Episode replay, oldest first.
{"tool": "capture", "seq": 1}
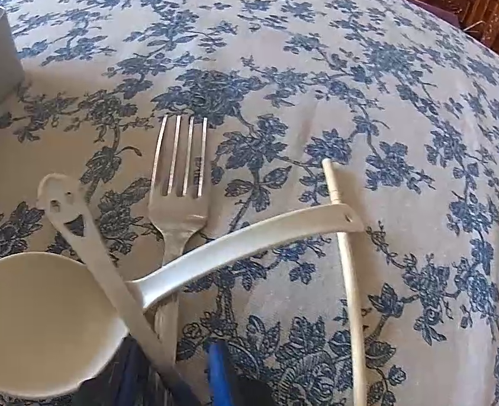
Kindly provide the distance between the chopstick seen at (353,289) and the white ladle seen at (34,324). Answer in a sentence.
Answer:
The white ladle seen at (34,324) lies at a distance from the chopstick seen at (353,289) of about 126 mm.
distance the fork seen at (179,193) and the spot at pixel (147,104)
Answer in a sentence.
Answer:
The real-world distance between the fork seen at (179,193) and the spot at pixel (147,104) is approximately 73 mm.
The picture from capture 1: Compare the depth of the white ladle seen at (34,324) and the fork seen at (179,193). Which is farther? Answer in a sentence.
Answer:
When the white ladle seen at (34,324) and the fork seen at (179,193) are compared by camera distance, the farther is the fork.
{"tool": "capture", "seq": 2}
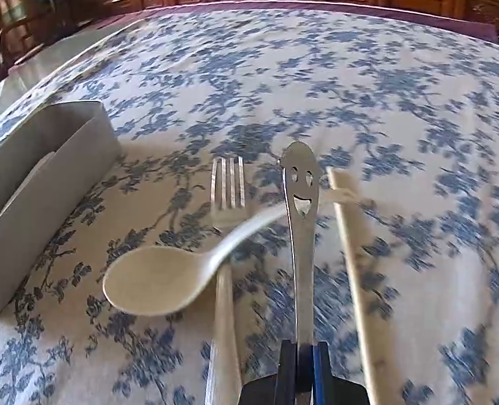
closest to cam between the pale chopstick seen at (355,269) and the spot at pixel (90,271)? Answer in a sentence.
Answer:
Comparing the pale chopstick seen at (355,269) with the spot at pixel (90,271), the nearer to the camera is the pale chopstick seen at (355,269).
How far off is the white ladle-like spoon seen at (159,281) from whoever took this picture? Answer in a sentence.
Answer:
In camera coordinates, the white ladle-like spoon seen at (159,281) has a depth of 199 mm.
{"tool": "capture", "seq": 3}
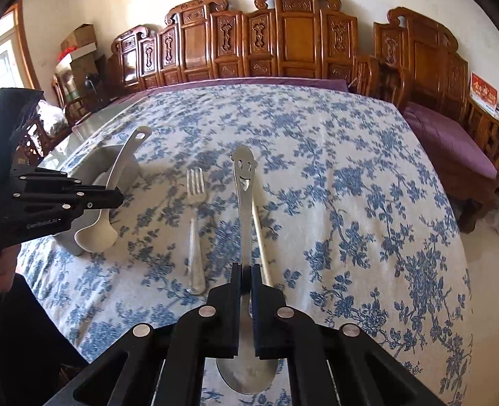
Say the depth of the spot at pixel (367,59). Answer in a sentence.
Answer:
As far as I can tell, the spot at pixel (367,59) is 550 mm from the camera.
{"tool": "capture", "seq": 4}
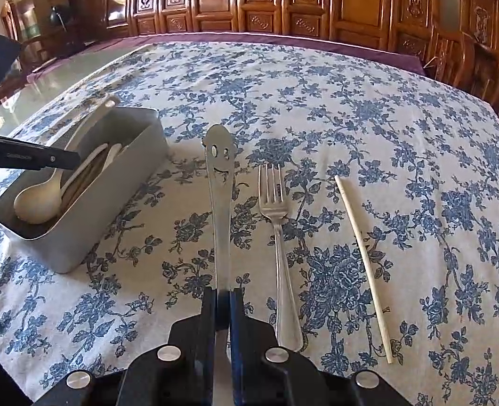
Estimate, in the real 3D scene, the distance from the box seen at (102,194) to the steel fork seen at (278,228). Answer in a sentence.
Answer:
The steel fork seen at (278,228) lies at a distance from the box seen at (102,194) of about 165 mm.
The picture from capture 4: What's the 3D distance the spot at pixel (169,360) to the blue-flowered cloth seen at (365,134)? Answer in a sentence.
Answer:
The direct distance between the spot at pixel (169,360) and the blue-flowered cloth seen at (365,134) works out to 372 mm.
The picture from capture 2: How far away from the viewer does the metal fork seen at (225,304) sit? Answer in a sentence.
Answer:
The depth of the metal fork seen at (225,304) is 196 mm.
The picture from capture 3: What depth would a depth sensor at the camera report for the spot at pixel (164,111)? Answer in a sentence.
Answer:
The camera is separated from the spot at pixel (164,111) by 572 mm.
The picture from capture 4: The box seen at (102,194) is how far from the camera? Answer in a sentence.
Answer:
Measured from the camera, the box seen at (102,194) is 245 mm away.
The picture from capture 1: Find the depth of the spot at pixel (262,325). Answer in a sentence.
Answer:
The camera sees the spot at pixel (262,325) at a depth of 134 mm.
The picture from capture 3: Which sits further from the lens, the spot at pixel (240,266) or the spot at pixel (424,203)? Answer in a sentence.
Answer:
Depth comparison of the spot at pixel (424,203) and the spot at pixel (240,266): the farther is the spot at pixel (424,203).
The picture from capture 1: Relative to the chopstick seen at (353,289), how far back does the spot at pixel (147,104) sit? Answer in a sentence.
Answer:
From the viewpoint, the spot at pixel (147,104) is farther than the chopstick seen at (353,289) by approximately 54 mm.
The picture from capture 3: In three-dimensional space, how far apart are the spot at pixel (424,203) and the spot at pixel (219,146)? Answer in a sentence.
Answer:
The estimated distance from the spot at pixel (219,146) to the spot at pixel (424,203) is 364 mm.
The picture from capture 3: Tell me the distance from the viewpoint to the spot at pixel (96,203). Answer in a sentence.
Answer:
Along the camera's viewing axis, the spot at pixel (96,203) is 152 mm out.
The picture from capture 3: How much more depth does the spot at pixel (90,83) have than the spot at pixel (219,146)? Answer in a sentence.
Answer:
Relative to the spot at pixel (219,146), the spot at pixel (90,83) is further back by 885 mm.
